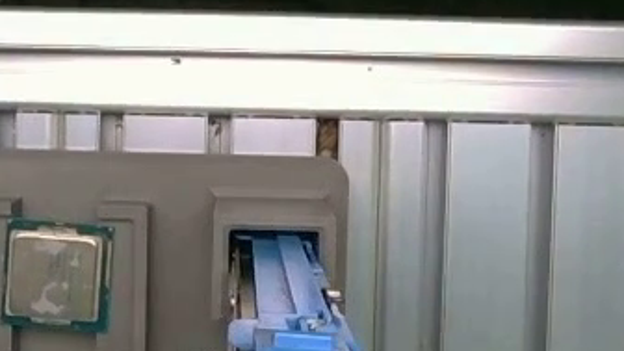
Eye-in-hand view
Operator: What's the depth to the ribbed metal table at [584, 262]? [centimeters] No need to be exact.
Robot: Maybe 27 cm.
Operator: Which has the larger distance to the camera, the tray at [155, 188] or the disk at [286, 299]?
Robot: The tray is deeper.
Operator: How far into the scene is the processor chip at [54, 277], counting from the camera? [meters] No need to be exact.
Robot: Maybe 0.25 m.
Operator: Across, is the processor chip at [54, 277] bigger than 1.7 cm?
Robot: yes
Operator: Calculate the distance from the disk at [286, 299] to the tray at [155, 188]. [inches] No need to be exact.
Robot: ~4 in
